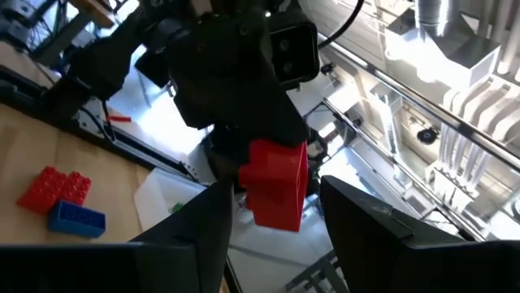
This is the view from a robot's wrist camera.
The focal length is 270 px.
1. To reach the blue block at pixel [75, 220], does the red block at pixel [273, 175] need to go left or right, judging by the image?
left
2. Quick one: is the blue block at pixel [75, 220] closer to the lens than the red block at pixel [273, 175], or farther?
farther
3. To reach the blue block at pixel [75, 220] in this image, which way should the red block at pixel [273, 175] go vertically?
down
